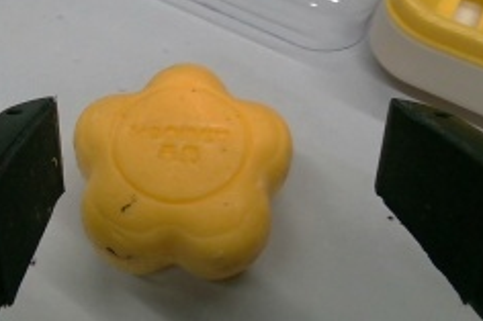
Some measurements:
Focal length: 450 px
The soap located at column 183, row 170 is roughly 5.9 cm across.
